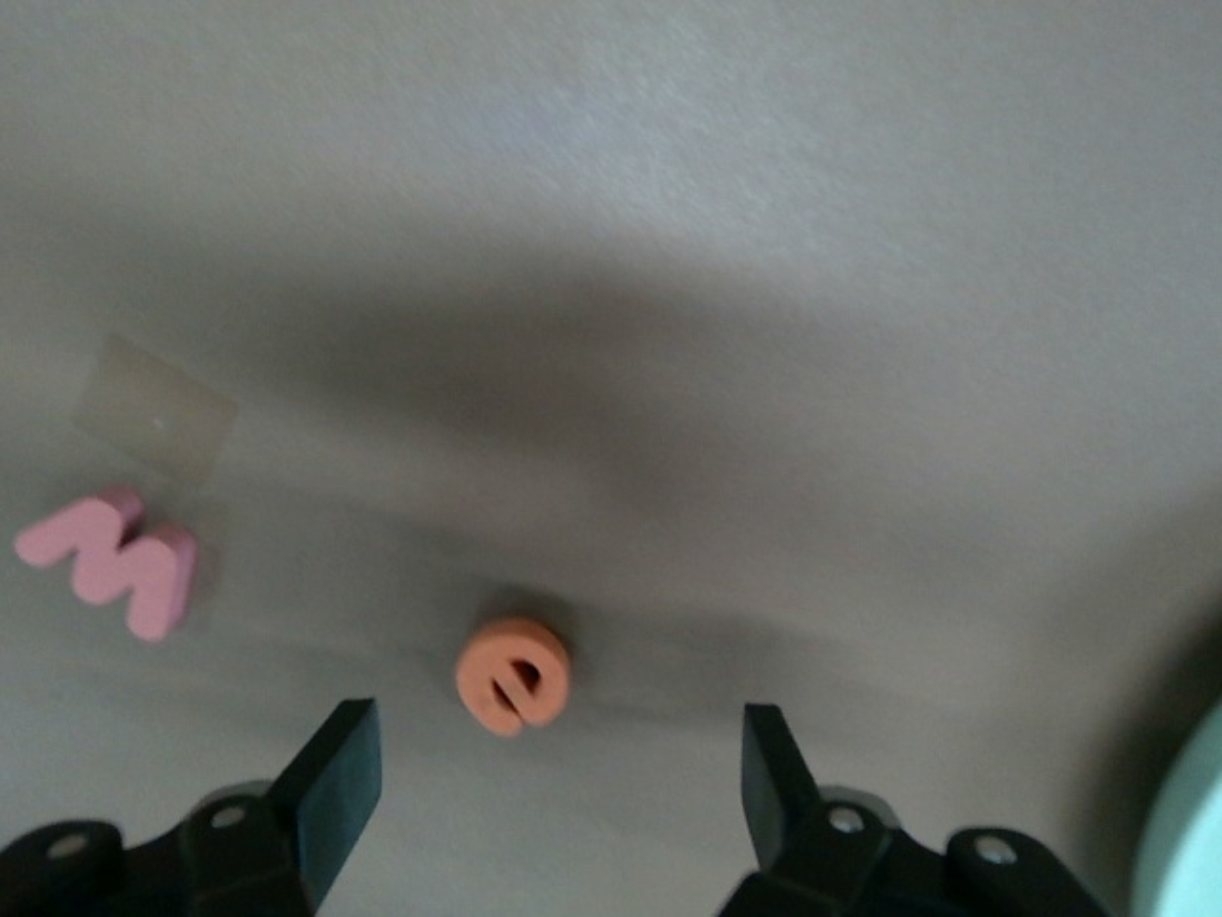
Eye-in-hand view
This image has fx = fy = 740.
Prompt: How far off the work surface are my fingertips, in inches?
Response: 0.6 in.

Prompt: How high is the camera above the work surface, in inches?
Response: 6.1 in.

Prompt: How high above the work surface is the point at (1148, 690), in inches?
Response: 0.0 in.

